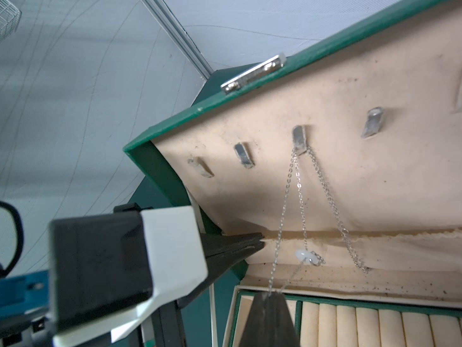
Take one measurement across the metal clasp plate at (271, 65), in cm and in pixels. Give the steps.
Real size ≈ 3.2 cm
Edges: (222, 89), (285, 58)
Size in pixels = sqrt((285 - 222)^2 + (89 - 58)^2) = 70 px
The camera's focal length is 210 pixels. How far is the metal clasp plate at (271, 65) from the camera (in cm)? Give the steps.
Distance = focal length * real size / size in pixels = 210 * 3.2 / 70 = 9.6 cm
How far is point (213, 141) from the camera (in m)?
0.146
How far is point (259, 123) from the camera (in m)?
0.130
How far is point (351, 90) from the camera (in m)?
0.106
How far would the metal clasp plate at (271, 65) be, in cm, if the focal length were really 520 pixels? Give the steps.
Distance = focal length * real size / size in pixels = 520 * 3.2 / 70 = 23.8 cm
